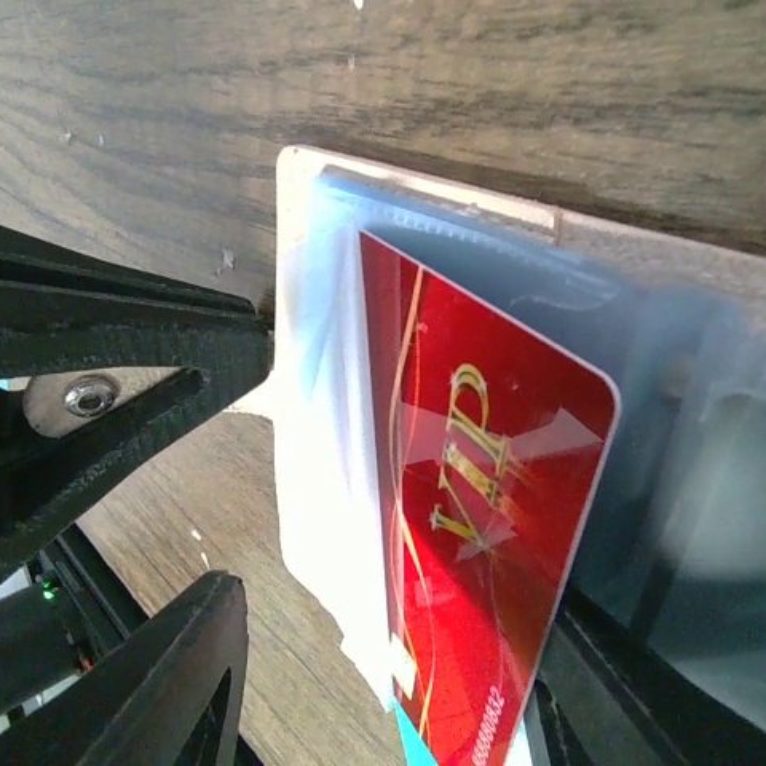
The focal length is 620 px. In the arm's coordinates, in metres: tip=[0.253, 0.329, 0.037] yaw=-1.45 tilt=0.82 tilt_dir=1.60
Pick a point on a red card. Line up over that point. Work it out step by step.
Red card: pixel (493, 422)
Spot straight below the gripper: (431, 575)
Offset right in the image ≈ 0.011 m
Offset up in the image ≈ 0.031 m
Image right, in the arm's axes = (cos(yaw), sin(yaw)) = (cos(-1.45), sin(-1.45)) = (0.121, -0.993)
Image up, in the arm's axes = (-sin(yaw), cos(yaw)) = (0.993, 0.121)
Move = offset right × image right + offset up × image up = 0.011 × (0.121, -0.993) + 0.031 × (0.993, 0.121) = (0.032, -0.007) m
Goal = tip + move = (0.253, 0.329) + (0.032, -0.007) = (0.285, 0.322) m
Distance to move = √(0.032² + (-0.007)²) = 0.033 m
Lined up before moving (within 0.02 m)? 0.033 ≥ 0.02, so no
